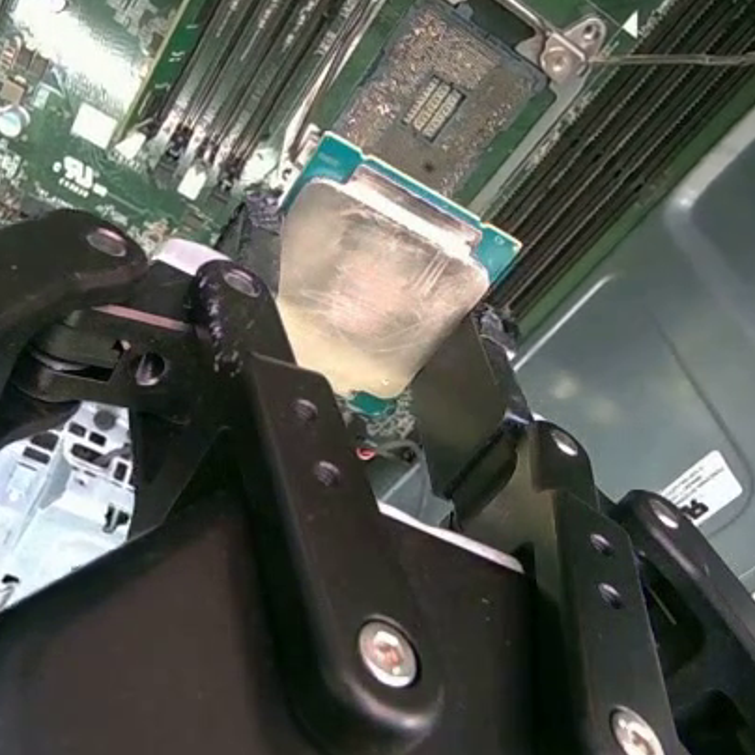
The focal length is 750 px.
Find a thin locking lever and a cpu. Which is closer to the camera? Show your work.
Thin locking lever: pixel (694, 56), depth ≈ 23.5 cm
Cpu: pixel (376, 288), depth ≈ 14.6 cm
Comparison: 14.6 < 23.5
Closer to the camera: cpu
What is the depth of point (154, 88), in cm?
22.5
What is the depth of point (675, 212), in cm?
26.3
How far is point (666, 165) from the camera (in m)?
0.257
